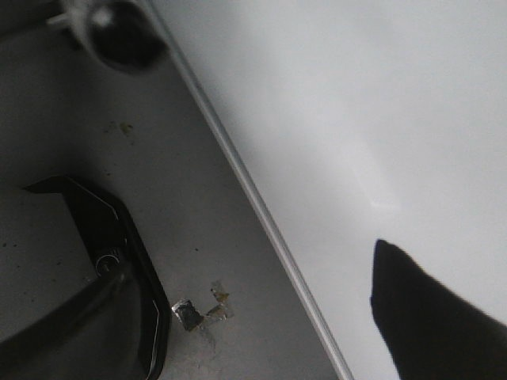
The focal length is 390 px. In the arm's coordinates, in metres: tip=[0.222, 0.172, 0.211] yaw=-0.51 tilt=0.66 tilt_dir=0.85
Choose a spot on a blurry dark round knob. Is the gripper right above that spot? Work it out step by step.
Blurry dark round knob: at (122, 32)
Going straight down, the gripper lands at: (201, 294)
Offset right in the picture ≈ -0.040 m
Offset up in the picture ≈ 0.063 m
Picture right, in the arm's axes = (cos(yaw), sin(yaw)) = (cos(-0.51), sin(-0.51)) = (0.873, -0.488)
Picture up, in the arm's axes = (-sin(yaw), cos(yaw)) = (0.488, 0.873)
Move = offset right × picture right + offset up × picture up = -0.040 × (0.873, -0.488) + 0.063 × (0.488, 0.873) = (-0.004, 0.075) m
Goal = tip + move = (0.222, 0.172) + (-0.004, 0.075) = (0.218, 0.247) m
Distance to move = √((-0.004)² + 0.075²) = 0.075 m
Lined up (within 0.02 m)? 0.075 ≥ 0.02, so no
